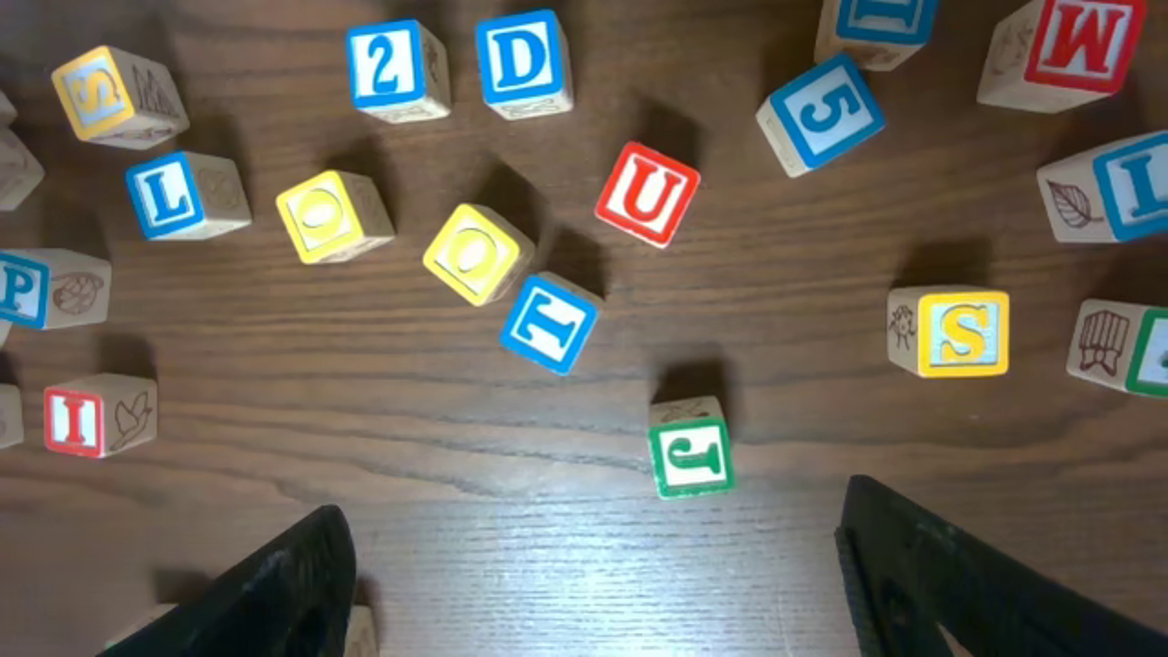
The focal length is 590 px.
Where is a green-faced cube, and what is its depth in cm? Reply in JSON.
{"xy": [687, 422], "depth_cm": 22.6}
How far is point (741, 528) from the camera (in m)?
0.259
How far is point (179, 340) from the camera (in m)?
0.286
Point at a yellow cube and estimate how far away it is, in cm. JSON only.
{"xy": [334, 216], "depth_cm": 23.4}
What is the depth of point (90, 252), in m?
0.286
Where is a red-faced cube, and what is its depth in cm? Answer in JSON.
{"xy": [650, 188], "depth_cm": 21.6}
